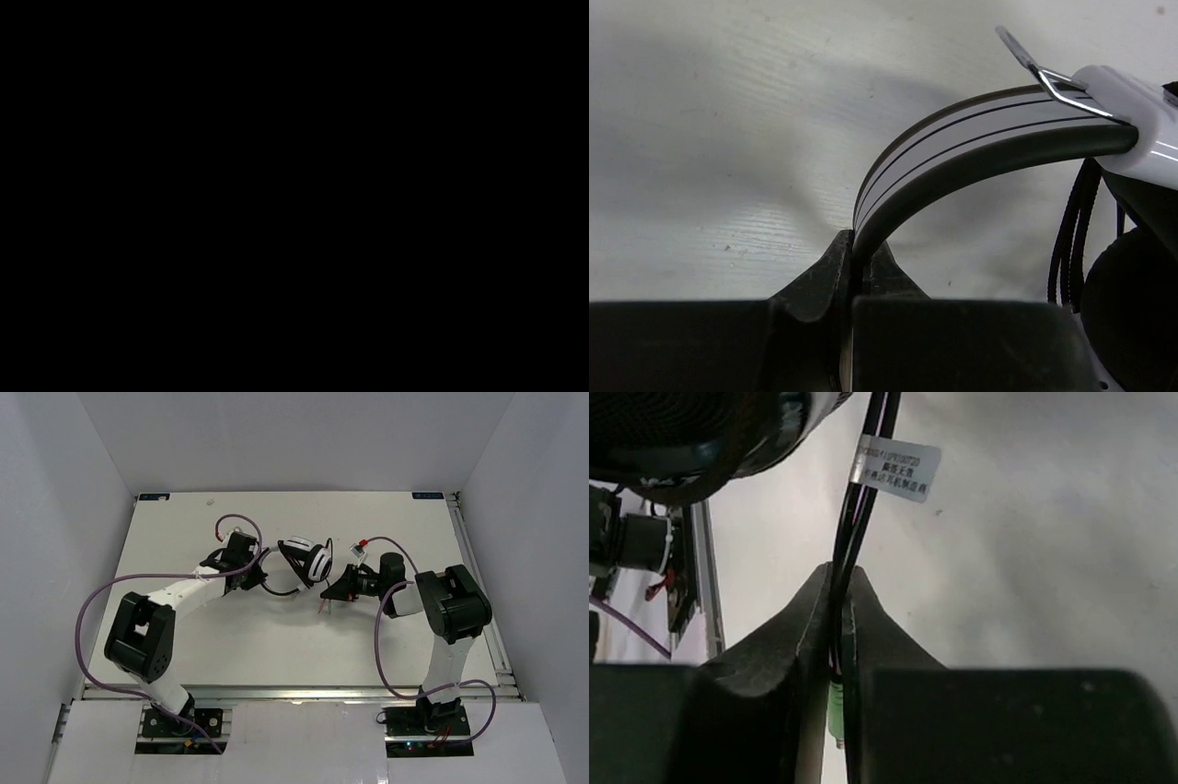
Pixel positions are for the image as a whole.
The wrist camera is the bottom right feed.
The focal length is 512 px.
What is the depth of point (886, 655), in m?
0.083
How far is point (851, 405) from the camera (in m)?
0.288
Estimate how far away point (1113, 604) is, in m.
0.137
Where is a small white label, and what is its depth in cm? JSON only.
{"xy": [900, 472], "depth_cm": 11.4}
